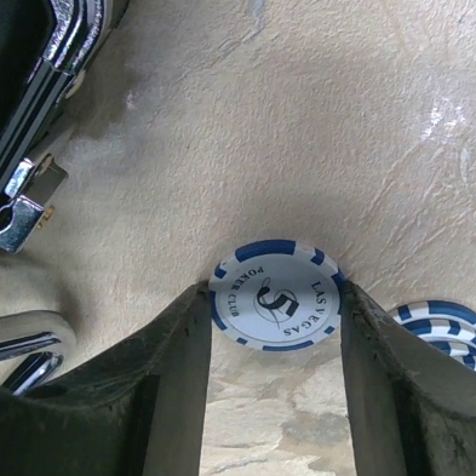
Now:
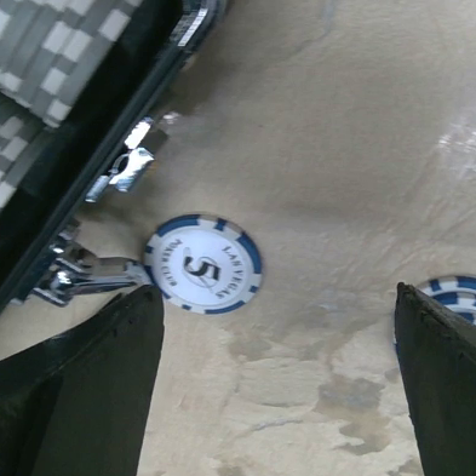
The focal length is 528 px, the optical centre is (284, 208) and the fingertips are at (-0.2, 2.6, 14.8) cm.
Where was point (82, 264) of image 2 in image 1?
out of view
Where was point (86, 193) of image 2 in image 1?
out of view
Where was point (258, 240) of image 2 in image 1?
[198, 276]
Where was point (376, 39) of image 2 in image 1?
[318, 37]
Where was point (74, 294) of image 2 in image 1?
out of view
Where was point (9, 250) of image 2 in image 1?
out of view
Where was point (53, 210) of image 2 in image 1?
out of view
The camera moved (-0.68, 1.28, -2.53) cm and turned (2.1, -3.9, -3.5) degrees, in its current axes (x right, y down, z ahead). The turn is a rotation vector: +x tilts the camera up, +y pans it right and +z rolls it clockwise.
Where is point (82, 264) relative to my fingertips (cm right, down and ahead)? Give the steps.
Match in image 1: out of view, so can't triangulate
Estimated depth ≈ 14.7 cm
Right of the camera = (x - centre x) * depth / focal length = (82 - 284) * 14.7 / 528 = -5.6 cm
Down from the camera = (y - centre y) * depth / focal length = (264 - 208) * 14.7 / 528 = 1.6 cm
From the fingertips = (right, down, depth) - fingertips = (-5.6, 1.6, 14.7) - (-0.2, 2.6, 14.8) = (-5.4, -1.0, -0.1) cm
Is that point where the fingertips would close? no
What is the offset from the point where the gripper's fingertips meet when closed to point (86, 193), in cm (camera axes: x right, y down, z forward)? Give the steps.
Match in image 1: out of view, so can't triangulate
Estimated depth ≈ 12.9 cm
Right of the camera = (x - centre x) * depth / focal length = (86 - 284) * 12.9 / 528 = -4.8 cm
Down from the camera = (y - centre y) * depth / focal length = (193 - 208) * 12.9 / 528 = -0.4 cm
From the fingertips = (right, down, depth) - fingertips = (-4.8, -0.4, 12.9) - (-0.2, 2.6, 14.8) = (-4.6, -3.0, -1.9) cm
Is that point where the fingertips would close? no
